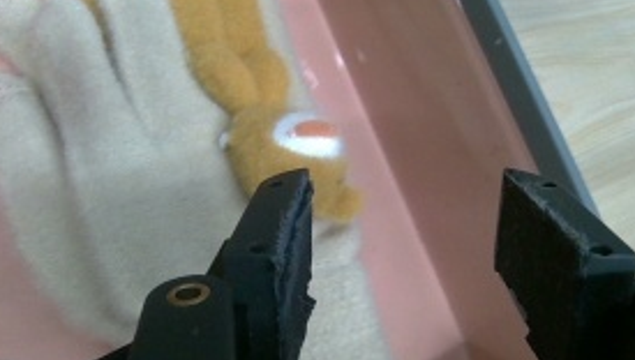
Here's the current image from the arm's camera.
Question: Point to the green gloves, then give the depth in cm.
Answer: I don't see the green gloves anywhere in the frame.

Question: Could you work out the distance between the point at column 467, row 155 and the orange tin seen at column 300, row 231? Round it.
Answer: I can't tell, because I don't see any orange tin.

Question: Point to the pink tray, then give the depth in cm.
Answer: column 416, row 109, 20 cm

Question: What's the 3D distance the point at column 335, row 95 to the point at column 368, row 268? Round it.
Answer: about 8 cm

